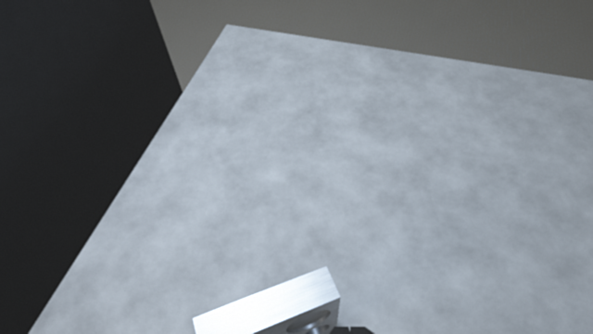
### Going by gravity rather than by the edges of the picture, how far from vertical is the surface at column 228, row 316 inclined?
90°

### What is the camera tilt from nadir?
36°

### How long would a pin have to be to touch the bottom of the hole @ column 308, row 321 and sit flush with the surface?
0.4 cm

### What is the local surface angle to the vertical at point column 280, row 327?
1°

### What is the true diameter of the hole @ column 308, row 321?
5.2 cm

